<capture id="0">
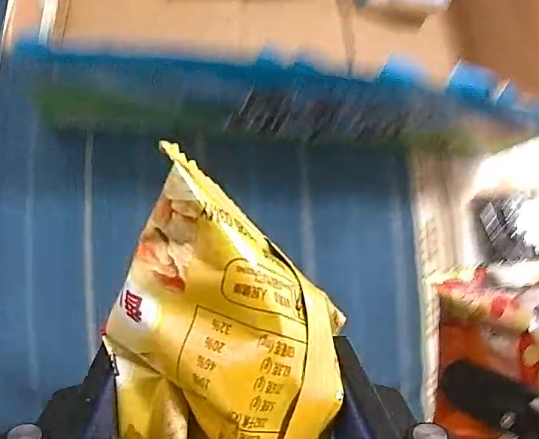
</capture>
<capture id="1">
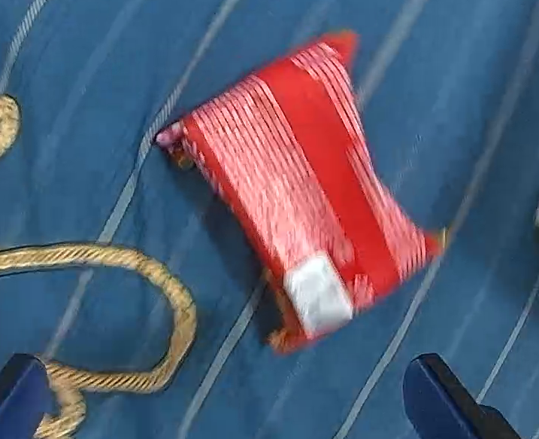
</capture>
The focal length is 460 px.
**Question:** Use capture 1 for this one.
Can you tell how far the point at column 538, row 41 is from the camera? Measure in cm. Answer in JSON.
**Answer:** {"value_cm": 19.8}

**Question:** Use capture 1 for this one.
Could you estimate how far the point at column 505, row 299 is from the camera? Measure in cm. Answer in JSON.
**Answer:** {"value_cm": 19.7}

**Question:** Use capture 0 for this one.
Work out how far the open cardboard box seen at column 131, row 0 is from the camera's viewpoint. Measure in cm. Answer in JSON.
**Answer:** {"value_cm": 27.6}

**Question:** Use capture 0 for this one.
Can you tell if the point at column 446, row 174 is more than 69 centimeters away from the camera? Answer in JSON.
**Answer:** {"value": false}

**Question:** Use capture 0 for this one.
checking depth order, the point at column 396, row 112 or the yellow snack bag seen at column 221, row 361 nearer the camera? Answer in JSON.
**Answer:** {"value": "yellow snack bag seen at column 221, row 361"}

